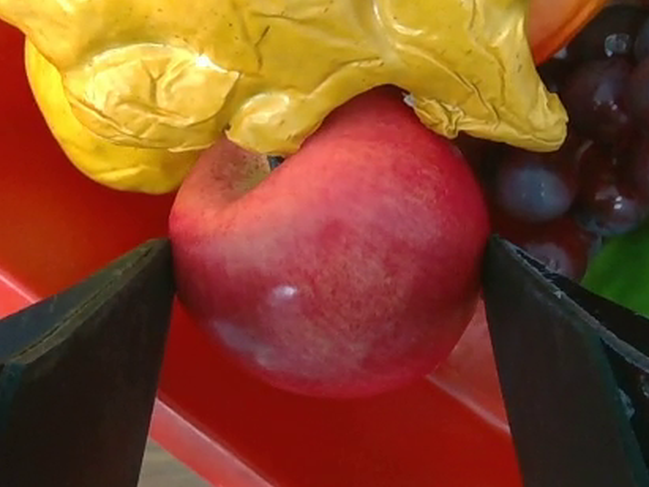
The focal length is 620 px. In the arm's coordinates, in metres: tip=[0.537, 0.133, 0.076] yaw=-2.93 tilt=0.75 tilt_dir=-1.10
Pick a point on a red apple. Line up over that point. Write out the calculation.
Red apple: at (327, 269)
Spot straight below the gripper: (328, 252)
Error right in the image ≈ 0.007 m
Error up in the image ≈ 0.006 m (measured in the arm's xy plane; from this camera angle, the point appears below the landing spot)
Image right, in the arm's axes = (cos(yaw), sin(yaw)) = (cos(-2.93), sin(-2.93)) = (-0.978, -0.210)
Image up, in the arm's axes = (-sin(yaw), cos(yaw)) = (0.210, -0.978)
Move = error right × image right + error up × image up = 0.007 × (-0.978, -0.210) + 0.006 × (0.210, -0.978) = (-0.006, -0.007) m
Goal = tip + move = (0.537, 0.133) + (-0.006, -0.007) = (0.531, 0.126) m
Length of the move = √((-0.006)² + (-0.007)²) = 0.009 m
Lined up to begin with (within 0.02 m)? 0.009 < 0.02, so yes
